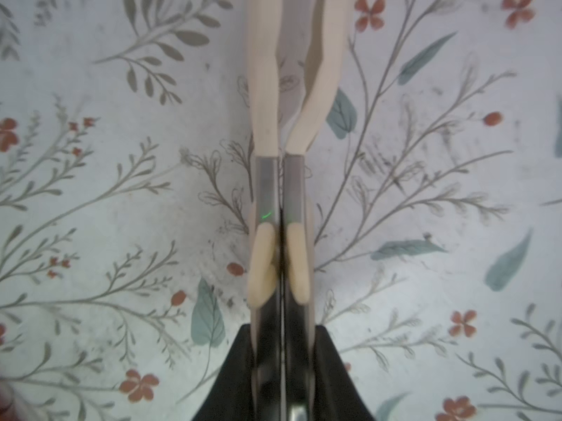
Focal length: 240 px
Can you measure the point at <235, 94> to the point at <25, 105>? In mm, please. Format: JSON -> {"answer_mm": 92}
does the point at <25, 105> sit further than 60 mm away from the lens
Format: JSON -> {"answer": true}
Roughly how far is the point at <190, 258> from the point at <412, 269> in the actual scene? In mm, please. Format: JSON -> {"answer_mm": 105}
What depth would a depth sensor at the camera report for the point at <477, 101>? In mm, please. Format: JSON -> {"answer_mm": 101}
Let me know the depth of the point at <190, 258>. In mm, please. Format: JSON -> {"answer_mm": 112}
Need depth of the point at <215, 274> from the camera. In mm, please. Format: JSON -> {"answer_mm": 113}
